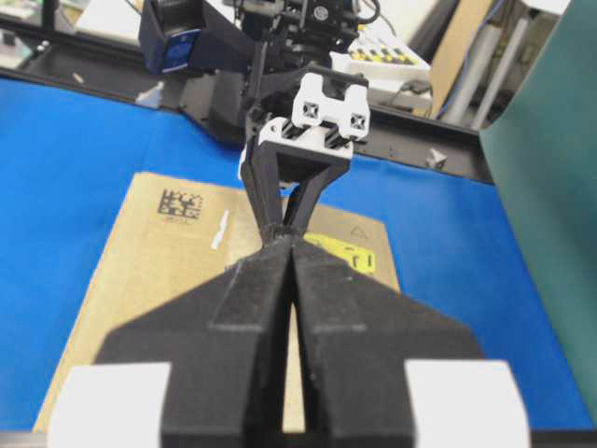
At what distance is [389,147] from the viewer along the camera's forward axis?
88.0cm

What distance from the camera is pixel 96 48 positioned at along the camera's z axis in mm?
888

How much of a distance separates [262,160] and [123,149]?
35.4 centimetres

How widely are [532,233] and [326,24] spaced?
441 mm

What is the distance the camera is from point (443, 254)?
68.7 centimetres

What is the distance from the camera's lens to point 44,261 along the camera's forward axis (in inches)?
20.41

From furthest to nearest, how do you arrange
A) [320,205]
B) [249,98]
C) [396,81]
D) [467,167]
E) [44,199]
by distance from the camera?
[396,81] → [467,167] → [44,199] → [320,205] → [249,98]

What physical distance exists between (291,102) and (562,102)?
1.708 ft

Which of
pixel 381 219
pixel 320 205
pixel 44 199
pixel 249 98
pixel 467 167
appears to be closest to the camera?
pixel 249 98

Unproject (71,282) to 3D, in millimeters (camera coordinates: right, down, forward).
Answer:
(-187, 43, 507)

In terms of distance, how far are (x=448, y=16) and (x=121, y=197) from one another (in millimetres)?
2448

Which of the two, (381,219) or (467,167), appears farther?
(467,167)

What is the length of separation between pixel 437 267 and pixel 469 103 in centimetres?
243.9

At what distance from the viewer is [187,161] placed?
70.4cm

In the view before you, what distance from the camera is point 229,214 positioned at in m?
0.458

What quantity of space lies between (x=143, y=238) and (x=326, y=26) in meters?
0.192

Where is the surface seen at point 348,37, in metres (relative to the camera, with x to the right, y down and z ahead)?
(0.038, -0.137, 0.428)

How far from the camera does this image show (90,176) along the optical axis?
63.2 centimetres

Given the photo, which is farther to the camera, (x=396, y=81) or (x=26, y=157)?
(x=396, y=81)

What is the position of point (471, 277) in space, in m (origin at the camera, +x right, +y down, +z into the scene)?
(0.194, 0.051, 0.665)

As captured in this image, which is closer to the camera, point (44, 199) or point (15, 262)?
point (15, 262)

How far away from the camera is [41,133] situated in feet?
2.207

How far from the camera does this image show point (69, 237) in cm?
55.1
